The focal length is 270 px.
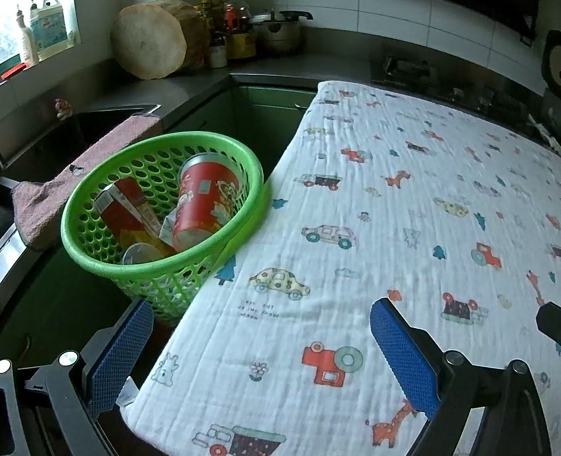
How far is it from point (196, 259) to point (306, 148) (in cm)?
23.6

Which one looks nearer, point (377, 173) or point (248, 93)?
point (377, 173)

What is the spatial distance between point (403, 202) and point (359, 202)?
5.7 centimetres

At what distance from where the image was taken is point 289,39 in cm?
91.8

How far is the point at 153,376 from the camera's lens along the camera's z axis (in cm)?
16.7

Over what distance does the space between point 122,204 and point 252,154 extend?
0.608 feet

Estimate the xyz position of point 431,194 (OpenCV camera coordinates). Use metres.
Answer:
(0.199, -0.043, 0.316)

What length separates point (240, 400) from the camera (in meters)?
0.16

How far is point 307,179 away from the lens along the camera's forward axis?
1.084ft

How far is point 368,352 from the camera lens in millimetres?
185

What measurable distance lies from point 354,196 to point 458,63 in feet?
3.85

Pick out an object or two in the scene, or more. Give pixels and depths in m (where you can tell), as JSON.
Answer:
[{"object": "red can", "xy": [205, 200], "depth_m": 0.283}, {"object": "red carton", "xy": [126, 213], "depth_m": 0.313}, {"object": "clear lid", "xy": [141, 255]}, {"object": "wood block", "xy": [152, 39], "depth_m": 0.662}, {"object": "basket", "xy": [251, 169], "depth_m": 0.324}, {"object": "cloth", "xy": [414, 222], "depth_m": 0.280}]

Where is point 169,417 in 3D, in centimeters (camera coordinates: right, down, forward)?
(-7.5, 13.5, 14.5)

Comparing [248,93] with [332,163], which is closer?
[332,163]

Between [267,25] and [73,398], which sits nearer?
[73,398]

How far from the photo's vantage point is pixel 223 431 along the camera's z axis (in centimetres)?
14.3

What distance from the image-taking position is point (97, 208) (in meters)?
0.31

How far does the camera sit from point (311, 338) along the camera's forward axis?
0.637 feet
